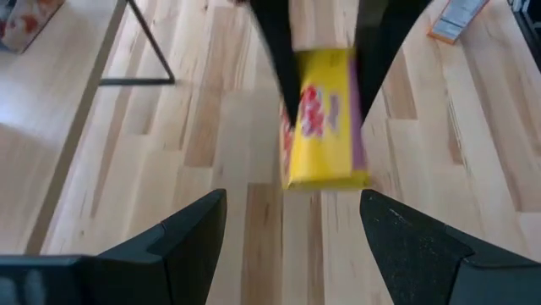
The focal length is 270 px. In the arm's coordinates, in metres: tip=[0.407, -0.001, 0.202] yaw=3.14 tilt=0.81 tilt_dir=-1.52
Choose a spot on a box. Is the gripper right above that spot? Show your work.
Box: pixel (325, 119)
Spot straight below the gripper: (293, 258)
Error right in the image ≈ 0.015 m
Error up in the image ≈ 0.040 m
Image right, in the arm's axes = (cos(yaw), sin(yaw)) = (cos(3.14), sin(3.14)) = (-1.000, 0.002)
Image up, in the arm's axes = (-sin(yaw), cos(yaw)) = (-0.002, -1.000)
Move = error right * image right + error up * image up = 0.015 * (-1.000, 0.002) + 0.040 * (-0.002, -1.000) = (-0.015, -0.040) m
New position = tip + move = (0.407, -0.001) + (-0.015, -0.040) = (0.392, -0.041) m
Length of the move = sqrt((-0.015)^2 + (-0.040)^2) = 0.043 m
Lined up (within 0.02 m)? 0.043 >= 0.02, so no
